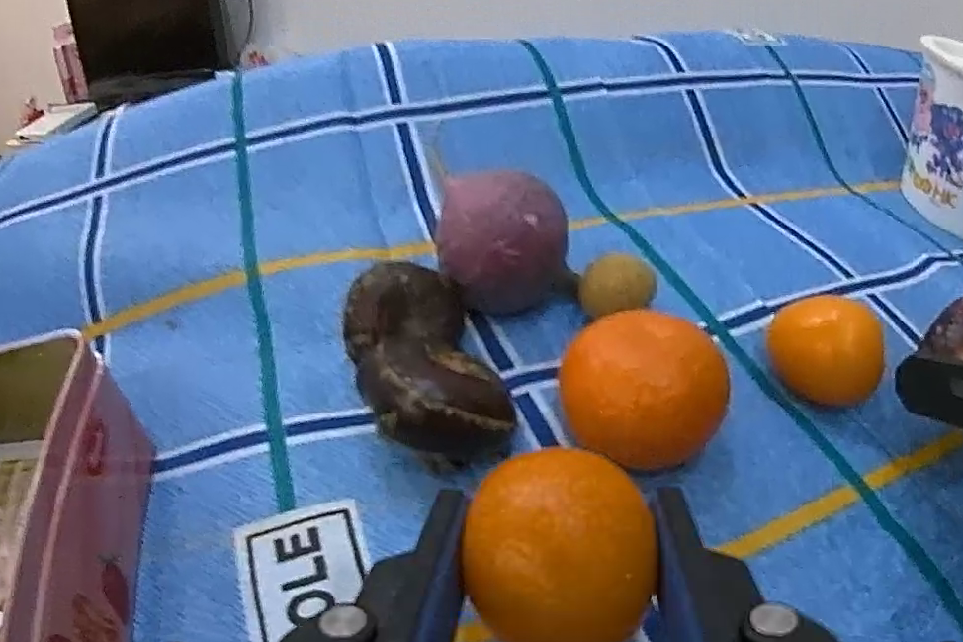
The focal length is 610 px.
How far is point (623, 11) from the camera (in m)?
1.105
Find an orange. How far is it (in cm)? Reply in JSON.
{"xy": [557, 536], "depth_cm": 9.5}
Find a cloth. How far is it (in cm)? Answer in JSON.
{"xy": [200, 229], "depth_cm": 22.1}
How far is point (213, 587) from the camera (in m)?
0.133
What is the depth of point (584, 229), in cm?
25.7
